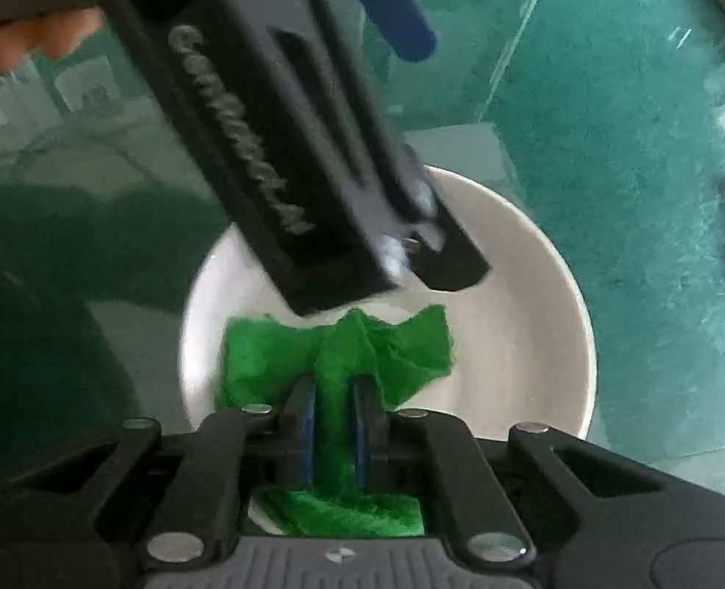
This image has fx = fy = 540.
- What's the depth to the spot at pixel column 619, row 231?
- 23.2 centimetres
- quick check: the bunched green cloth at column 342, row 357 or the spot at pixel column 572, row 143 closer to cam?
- the bunched green cloth at column 342, row 357
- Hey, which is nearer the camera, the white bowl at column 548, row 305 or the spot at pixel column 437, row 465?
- the spot at pixel column 437, row 465
